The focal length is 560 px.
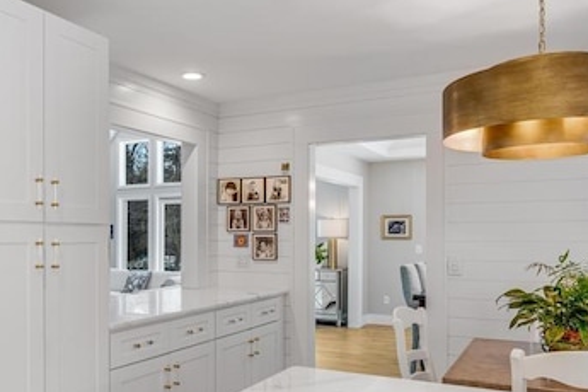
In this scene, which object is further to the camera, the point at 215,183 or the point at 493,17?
the point at 215,183

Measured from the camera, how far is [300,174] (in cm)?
437

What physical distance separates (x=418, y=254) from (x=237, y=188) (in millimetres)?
4417

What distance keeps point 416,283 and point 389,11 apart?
14.0 feet

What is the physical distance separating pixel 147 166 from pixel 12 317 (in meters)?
5.11

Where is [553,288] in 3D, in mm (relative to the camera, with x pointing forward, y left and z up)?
(2348, -1046, -383)

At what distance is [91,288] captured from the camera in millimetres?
2529

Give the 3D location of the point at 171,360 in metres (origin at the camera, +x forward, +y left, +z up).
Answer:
(3.06, 0.69, -0.92)

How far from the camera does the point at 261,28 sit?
10.1 ft

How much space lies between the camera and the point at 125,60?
352 cm

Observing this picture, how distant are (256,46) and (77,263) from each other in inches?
65.0

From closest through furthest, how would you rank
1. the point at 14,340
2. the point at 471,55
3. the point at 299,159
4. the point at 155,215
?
1. the point at 14,340
2. the point at 471,55
3. the point at 299,159
4. the point at 155,215

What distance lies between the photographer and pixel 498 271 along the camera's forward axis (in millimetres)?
3719

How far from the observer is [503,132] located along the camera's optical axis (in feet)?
7.26

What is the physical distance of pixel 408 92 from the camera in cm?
406

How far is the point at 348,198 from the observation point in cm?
835

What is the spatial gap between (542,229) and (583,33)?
1.15m

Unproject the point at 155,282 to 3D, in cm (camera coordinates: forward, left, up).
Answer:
(621, 156, -97)

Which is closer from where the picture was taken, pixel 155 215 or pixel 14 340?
pixel 14 340

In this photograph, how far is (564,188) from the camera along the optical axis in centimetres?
361

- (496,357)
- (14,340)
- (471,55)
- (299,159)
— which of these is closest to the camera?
(14,340)

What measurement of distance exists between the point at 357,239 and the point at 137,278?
10.9 feet

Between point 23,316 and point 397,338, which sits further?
point 397,338
